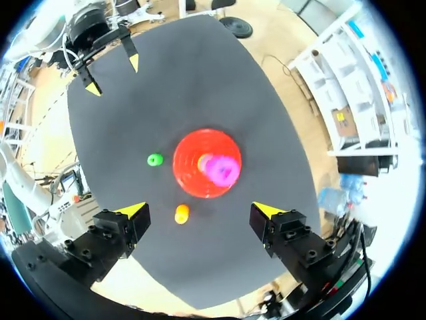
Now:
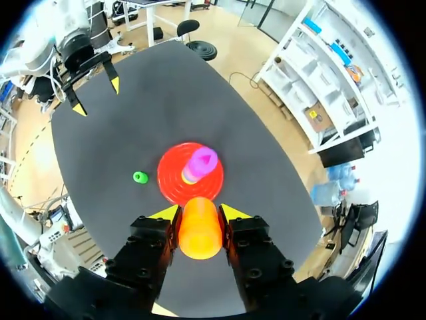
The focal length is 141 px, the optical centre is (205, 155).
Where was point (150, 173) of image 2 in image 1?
[166, 156]
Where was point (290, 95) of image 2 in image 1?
[321, 91]
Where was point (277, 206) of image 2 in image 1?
[284, 209]
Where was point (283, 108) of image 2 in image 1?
[312, 102]
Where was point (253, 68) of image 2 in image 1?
[288, 54]
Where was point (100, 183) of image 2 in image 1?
[114, 158]
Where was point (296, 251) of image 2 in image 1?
hidden
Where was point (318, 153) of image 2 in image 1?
[336, 157]
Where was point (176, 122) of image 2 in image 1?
[199, 105]
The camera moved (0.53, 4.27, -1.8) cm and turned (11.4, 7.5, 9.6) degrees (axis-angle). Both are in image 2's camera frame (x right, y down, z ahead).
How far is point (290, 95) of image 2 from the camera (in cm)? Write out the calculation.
In image 1: (321, 91)
Lens distortion: too large to triangulate
Depth ≈ 120.3 cm
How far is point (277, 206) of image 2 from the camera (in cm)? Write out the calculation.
In image 1: (284, 209)
Lens distortion: too large to triangulate
Depth ≈ 38.2 cm
